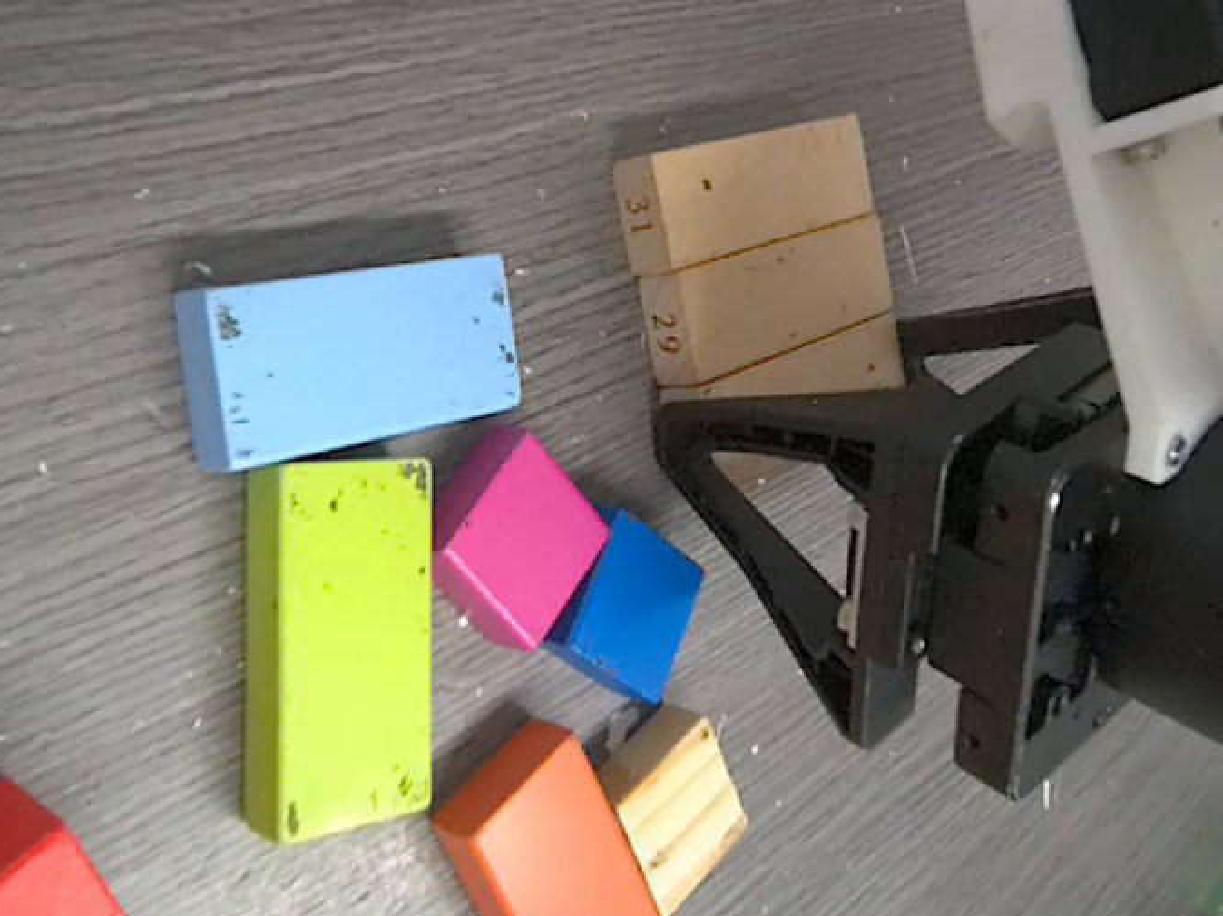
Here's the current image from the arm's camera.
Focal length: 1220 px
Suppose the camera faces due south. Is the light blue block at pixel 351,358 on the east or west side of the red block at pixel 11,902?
west
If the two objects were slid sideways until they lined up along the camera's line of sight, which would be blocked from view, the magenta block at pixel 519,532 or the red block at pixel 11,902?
the magenta block
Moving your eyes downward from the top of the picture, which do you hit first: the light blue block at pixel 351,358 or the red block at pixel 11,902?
the light blue block
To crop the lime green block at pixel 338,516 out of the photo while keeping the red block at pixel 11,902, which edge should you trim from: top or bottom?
top
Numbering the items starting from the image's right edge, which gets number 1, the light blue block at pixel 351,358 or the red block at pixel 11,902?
the light blue block
